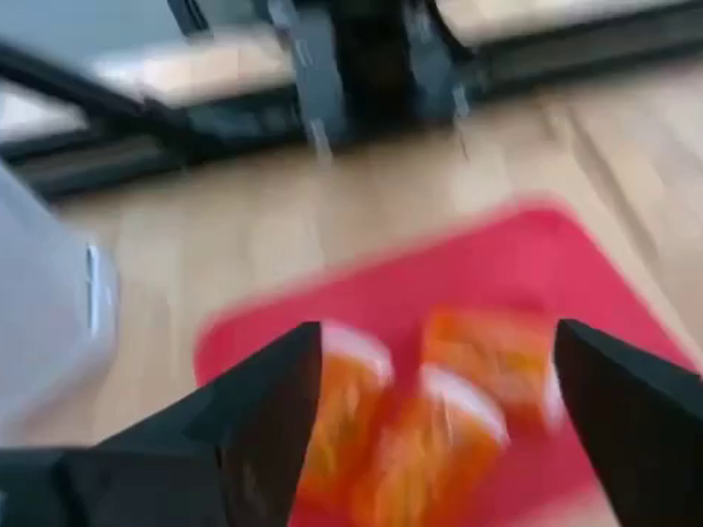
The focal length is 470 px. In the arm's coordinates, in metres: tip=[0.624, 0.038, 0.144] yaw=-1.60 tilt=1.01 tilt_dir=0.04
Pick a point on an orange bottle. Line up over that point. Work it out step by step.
Orange bottle: pixel (445, 439)
Where the gripper would land: (456, 462)
Error right in the picture ≈ -0.004 m
Error up in the picture ≈ 0.009 m
Picture right, in the arm's axes = (cos(yaw), sin(yaw)) = (cos(-1.60), sin(-1.60)) = (-0.029, -1.000)
Picture up, in the arm's axes = (-sin(yaw), cos(yaw)) = (1.000, -0.029)
Move = error right × picture right + error up × picture up = -0.004 × (-0.029, -1.000) + 0.009 × (1.000, -0.029) = (0.009, 0.004) m
Target = tip + move = (0.624, 0.038) + (0.009, 0.004) = (0.633, 0.042) m
Length of the move = √(0.009² + 0.004²) = 0.010 m
Lined up to begin with (within 0.02 m)? 0.010 < 0.02, so yes
